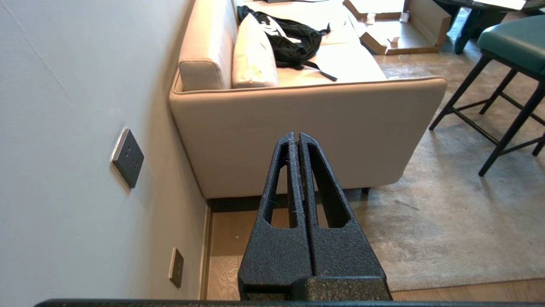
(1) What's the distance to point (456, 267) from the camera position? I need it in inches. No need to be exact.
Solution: Estimated at 44 inches.
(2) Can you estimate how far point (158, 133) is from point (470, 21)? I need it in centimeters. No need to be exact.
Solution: It's about 261 centimeters.
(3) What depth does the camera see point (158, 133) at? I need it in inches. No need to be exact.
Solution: Point (158, 133) sits about 28 inches away.
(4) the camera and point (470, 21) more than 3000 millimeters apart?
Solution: No.
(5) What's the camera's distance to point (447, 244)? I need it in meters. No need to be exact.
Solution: I'd estimate 1.18 meters.
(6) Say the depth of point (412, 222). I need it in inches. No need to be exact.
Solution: Depth: 49 inches.
